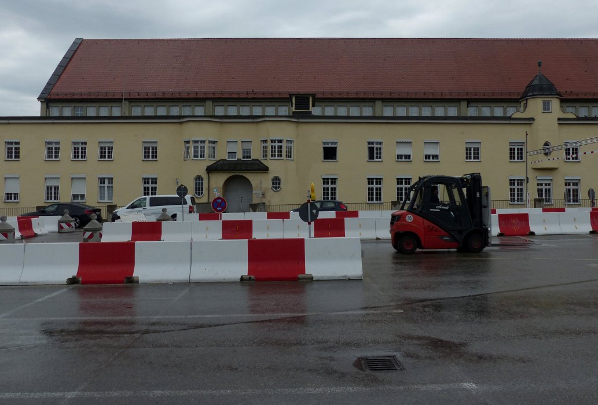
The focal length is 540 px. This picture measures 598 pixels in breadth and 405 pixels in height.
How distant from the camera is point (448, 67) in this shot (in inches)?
1953

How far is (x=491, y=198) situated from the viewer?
41375 millimetres

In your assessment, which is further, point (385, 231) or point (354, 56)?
point (354, 56)

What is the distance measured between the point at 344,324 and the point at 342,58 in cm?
4580

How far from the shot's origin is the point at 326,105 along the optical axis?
47.8 meters

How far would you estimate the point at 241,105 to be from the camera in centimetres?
4781

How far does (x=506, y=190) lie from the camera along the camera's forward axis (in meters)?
41.1

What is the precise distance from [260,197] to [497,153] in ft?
60.6

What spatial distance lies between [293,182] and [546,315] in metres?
32.7

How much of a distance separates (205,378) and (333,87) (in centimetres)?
4462

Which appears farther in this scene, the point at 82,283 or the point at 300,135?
the point at 300,135

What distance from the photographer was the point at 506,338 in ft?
21.7

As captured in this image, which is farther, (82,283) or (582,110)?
(582,110)

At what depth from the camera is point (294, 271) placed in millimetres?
11508

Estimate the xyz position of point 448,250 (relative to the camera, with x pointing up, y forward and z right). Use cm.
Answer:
(-154, 1708, 474)

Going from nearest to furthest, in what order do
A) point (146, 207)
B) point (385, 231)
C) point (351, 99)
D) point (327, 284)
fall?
point (327, 284) → point (385, 231) → point (146, 207) → point (351, 99)

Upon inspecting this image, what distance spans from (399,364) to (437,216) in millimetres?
10715

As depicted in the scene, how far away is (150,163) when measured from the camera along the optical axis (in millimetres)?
40625

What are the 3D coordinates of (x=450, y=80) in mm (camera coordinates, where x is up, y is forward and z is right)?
(11004, 48562, 13696)

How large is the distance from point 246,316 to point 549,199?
1523 inches

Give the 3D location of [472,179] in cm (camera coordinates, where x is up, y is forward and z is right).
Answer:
(70, 1606, 517)

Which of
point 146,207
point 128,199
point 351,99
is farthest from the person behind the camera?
point 351,99

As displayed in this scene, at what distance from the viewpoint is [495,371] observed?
5.39 m
